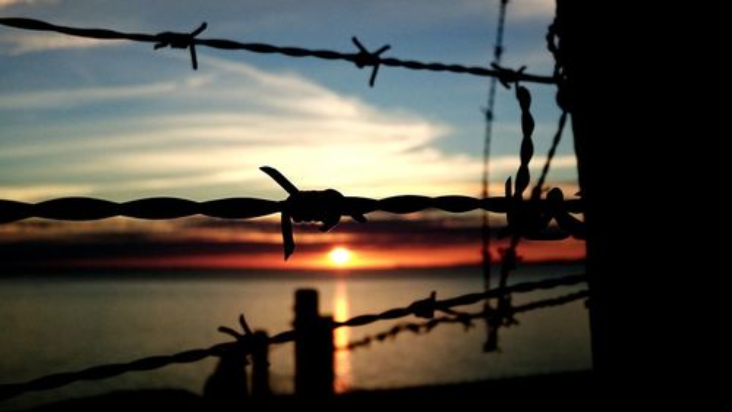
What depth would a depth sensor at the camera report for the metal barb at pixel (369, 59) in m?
0.559m.
